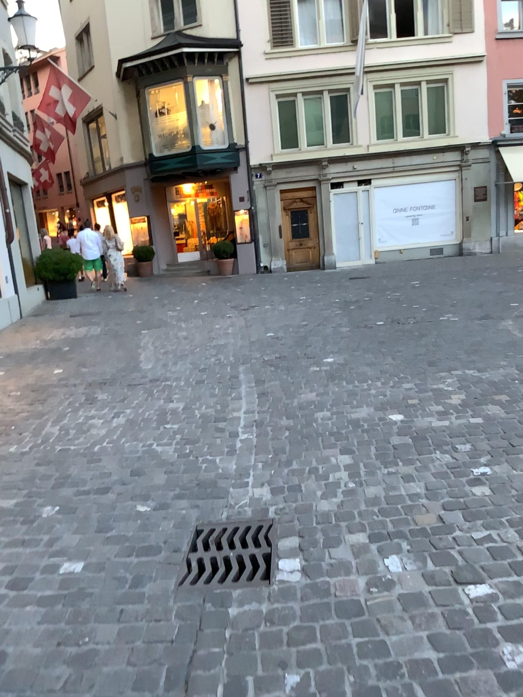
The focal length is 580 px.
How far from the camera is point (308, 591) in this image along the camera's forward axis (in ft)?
6.98

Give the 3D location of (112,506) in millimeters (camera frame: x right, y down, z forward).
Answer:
(-747, 832, 2922)

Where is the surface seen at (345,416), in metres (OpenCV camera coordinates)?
(0.58, 0.51, 3.94)

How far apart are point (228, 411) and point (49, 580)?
2.13 meters

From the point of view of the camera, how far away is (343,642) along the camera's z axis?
6.03 ft

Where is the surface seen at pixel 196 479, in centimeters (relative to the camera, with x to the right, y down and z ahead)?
(-35, 76, 321)

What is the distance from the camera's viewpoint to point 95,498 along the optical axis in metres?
3.02

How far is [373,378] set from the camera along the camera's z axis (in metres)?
4.70

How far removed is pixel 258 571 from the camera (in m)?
2.31

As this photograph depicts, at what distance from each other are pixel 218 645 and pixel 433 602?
2.42 ft

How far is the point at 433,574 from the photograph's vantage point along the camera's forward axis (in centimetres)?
212

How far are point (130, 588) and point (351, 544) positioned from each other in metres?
0.90

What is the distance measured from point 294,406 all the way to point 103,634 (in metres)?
2.49

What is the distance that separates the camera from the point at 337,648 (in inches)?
71.5

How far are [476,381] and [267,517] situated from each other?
7.37 feet

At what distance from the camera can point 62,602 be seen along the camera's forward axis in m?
2.17

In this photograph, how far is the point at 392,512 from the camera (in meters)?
2.62
